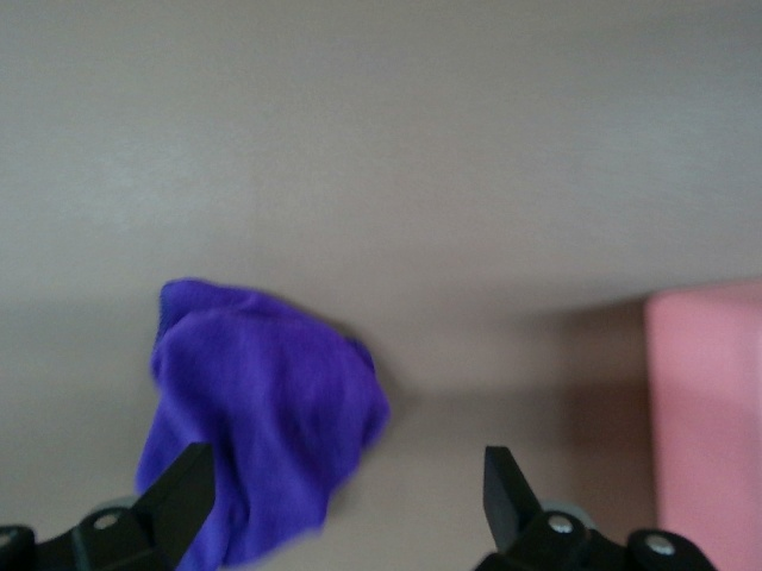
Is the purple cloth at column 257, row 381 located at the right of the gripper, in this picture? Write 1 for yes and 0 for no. 0
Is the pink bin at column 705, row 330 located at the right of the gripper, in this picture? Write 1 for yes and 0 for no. 1
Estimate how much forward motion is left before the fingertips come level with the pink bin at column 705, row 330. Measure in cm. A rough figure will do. Still 5 cm.
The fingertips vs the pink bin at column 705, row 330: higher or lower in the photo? In the photo, the fingertips appear lower than the pink bin at column 705, row 330.
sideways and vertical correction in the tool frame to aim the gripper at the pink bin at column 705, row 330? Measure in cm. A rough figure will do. Move 16 cm right and 3 cm up.
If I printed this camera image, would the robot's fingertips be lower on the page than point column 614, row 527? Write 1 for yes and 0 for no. 0.
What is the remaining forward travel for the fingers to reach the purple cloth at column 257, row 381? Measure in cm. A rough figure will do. Around 8 cm forward.
